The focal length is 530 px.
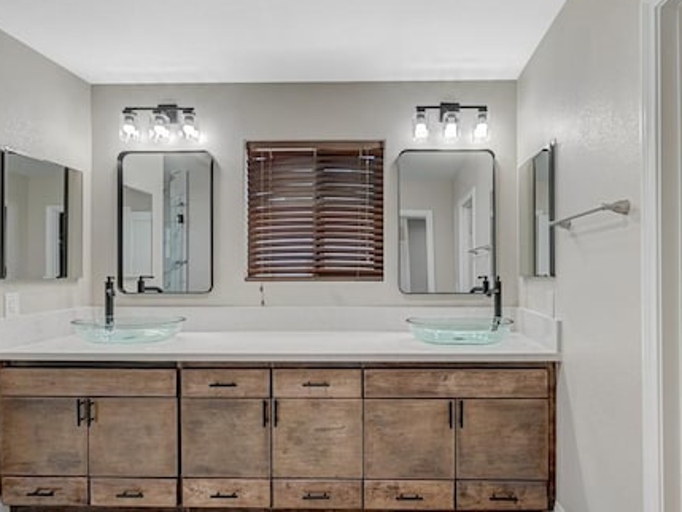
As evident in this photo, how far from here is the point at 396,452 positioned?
2.52 m

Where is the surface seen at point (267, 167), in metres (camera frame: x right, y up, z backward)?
(-0.45, 0.56, -3.41)

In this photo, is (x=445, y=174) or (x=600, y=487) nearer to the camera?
(x=600, y=487)

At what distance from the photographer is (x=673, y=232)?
1.48 metres

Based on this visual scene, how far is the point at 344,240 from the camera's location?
11.0ft

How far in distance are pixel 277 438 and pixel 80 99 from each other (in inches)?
95.4

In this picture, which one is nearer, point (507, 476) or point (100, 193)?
point (507, 476)

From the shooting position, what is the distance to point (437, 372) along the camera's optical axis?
2522mm

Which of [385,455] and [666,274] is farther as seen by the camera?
[385,455]

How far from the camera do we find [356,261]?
3343 mm

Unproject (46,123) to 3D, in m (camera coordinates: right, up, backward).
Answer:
(-1.64, 0.74, -3.14)

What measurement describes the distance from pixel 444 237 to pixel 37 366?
2291 mm

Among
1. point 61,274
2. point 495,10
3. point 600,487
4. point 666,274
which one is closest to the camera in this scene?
point 666,274

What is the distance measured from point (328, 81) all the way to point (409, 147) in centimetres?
66

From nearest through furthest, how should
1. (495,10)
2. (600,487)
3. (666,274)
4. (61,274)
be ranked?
(666,274) < (600,487) < (495,10) < (61,274)

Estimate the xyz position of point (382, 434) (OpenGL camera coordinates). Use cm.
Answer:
(21, -87, -253)

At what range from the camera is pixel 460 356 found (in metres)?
2.50

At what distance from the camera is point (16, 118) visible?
114 inches

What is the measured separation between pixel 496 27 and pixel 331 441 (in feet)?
7.19

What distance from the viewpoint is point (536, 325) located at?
2776 mm

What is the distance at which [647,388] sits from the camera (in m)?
1.53

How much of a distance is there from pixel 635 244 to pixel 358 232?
1.90m

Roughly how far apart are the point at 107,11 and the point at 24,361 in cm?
173
